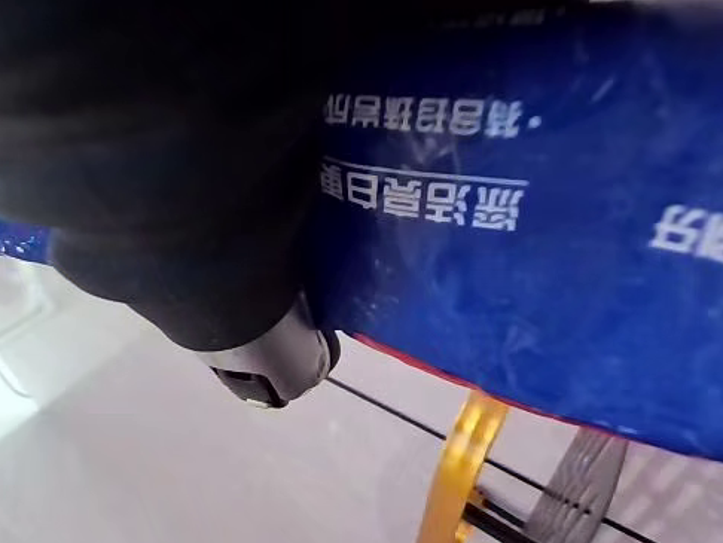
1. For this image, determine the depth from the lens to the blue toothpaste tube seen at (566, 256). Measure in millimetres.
64
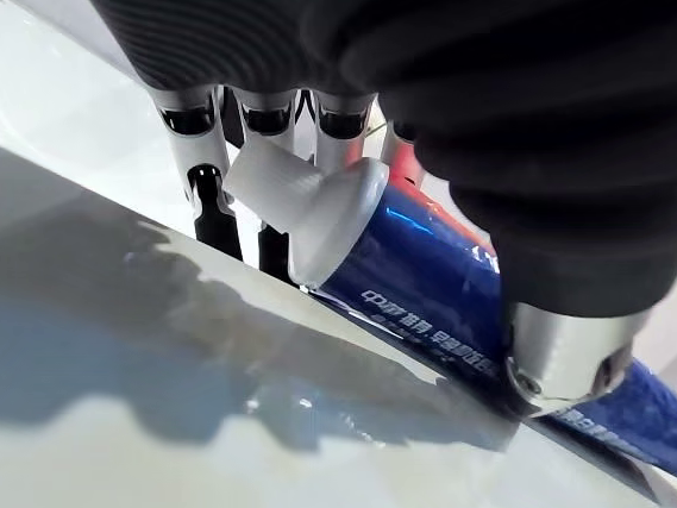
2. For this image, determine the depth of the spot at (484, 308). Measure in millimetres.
98
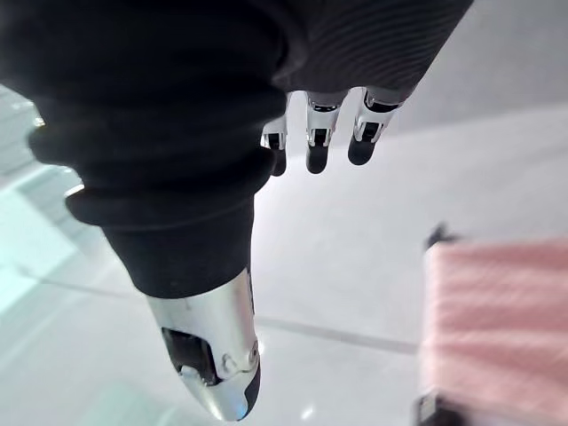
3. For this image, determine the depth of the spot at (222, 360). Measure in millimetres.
75
